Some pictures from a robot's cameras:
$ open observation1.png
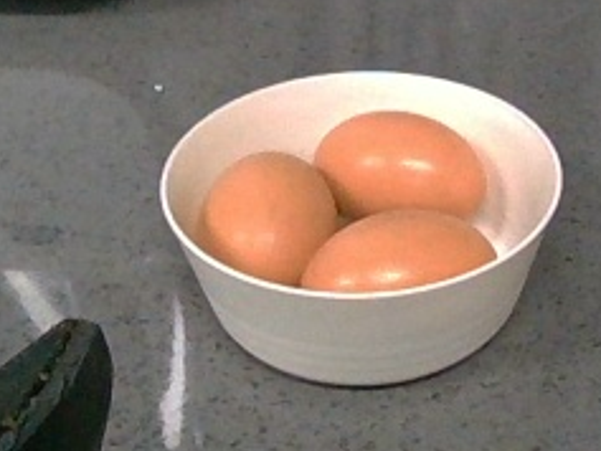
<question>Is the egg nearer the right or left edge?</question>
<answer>right</answer>
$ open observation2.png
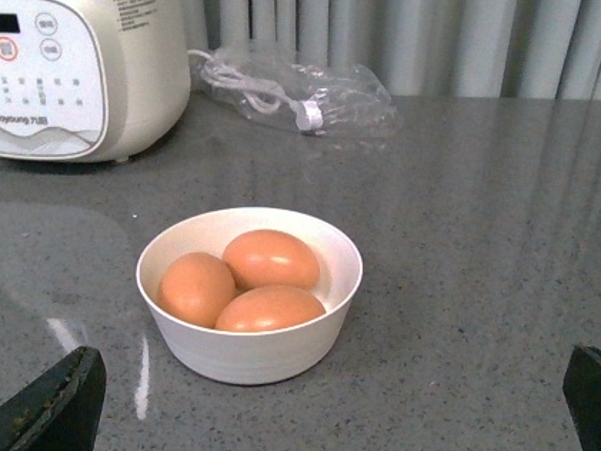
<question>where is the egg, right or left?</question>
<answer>left</answer>
